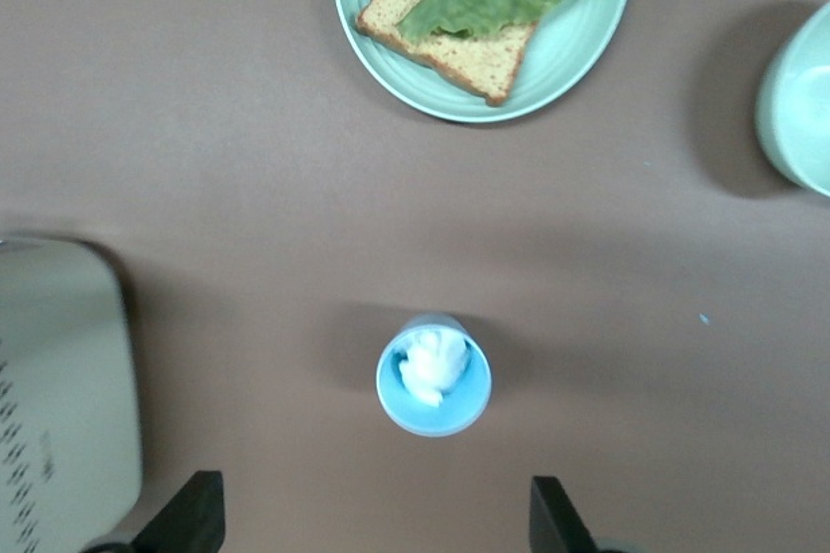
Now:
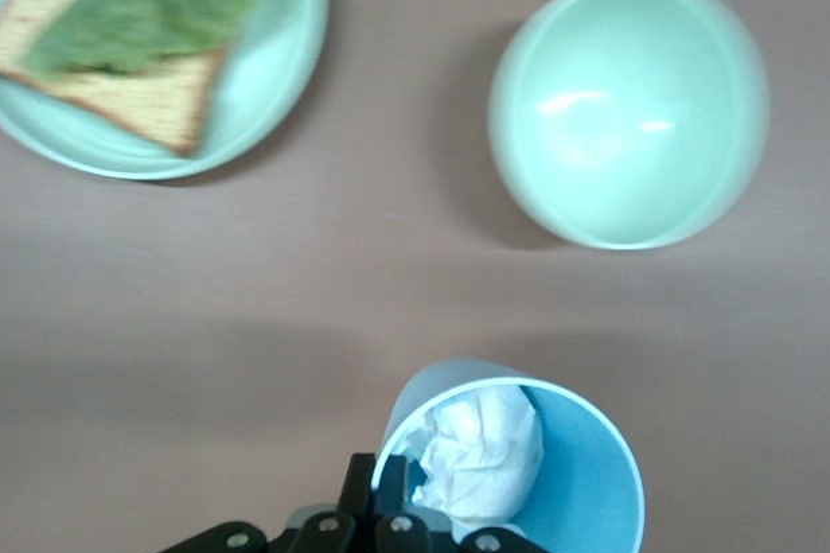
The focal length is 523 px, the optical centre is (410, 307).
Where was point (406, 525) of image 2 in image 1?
on the gripper
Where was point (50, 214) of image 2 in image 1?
[378, 145]
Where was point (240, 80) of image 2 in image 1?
[543, 44]
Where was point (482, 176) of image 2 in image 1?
[725, 134]
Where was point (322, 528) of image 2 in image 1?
on the gripper
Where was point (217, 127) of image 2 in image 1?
[521, 82]
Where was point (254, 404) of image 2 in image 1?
[513, 306]
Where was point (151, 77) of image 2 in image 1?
[486, 41]
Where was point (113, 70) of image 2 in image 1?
[464, 35]
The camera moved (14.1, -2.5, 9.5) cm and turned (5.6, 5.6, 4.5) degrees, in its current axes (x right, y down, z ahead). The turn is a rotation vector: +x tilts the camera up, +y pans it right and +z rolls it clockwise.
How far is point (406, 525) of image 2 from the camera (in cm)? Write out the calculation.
Same point in image 1: it moves with the camera, so can't triangulate
Estimated depth ~ 12.0 cm
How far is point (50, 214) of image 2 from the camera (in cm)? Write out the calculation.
Same point in image 1: (378, 145)
Lens distortion: small
Without the rotation = (378, 145) rotated by (-5.6, -5.6, -4.5) degrees = (317, 203)
Shift in x = 317 - 50 = 267 px
Pixels from centre = 317 - 410 = -93 px
Depth = (focal length * move right - pixels from centre * move ahead) / shift = (523 * 14.1 - (-93) * 9.5) / 267 = (7374.3 - (-883.5)) / 267 = 8257.8 / 267 = 30.9 cm
